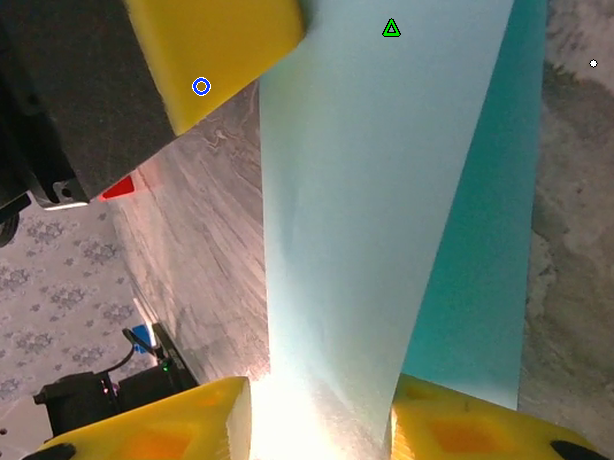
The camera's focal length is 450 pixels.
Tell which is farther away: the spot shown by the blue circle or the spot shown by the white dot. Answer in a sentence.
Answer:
Of the spot shown by the blue circle and the spot shown by the white dot, the one farther from the camera is the spot shown by the blue circle.
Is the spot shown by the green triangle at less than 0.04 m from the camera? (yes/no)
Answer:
No.
